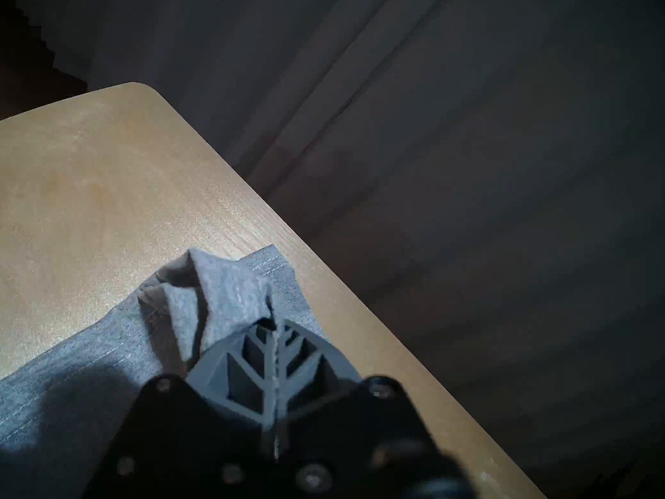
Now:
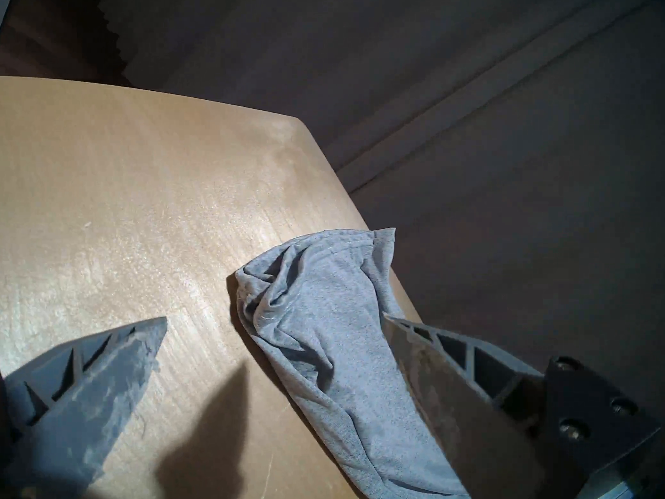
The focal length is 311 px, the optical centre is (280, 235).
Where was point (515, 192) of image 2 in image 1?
[535, 83]
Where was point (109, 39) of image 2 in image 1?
[34, 33]
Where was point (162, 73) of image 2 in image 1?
[87, 50]
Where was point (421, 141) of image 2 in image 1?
[396, 39]
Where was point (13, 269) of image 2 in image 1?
out of view
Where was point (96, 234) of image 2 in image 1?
out of view
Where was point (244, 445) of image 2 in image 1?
out of view
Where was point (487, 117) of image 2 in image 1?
out of view
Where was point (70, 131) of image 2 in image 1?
out of view
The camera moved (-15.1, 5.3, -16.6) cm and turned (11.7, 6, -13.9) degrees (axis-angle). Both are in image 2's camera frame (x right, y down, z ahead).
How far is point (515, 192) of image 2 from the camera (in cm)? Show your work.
In image 1: (535, 83)
Lens distortion: too large to triangulate
Depth by eye: about 75.2 cm
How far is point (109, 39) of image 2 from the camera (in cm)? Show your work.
In image 1: (34, 33)
Lens distortion: too large to triangulate
Depth by eye: about 132.0 cm
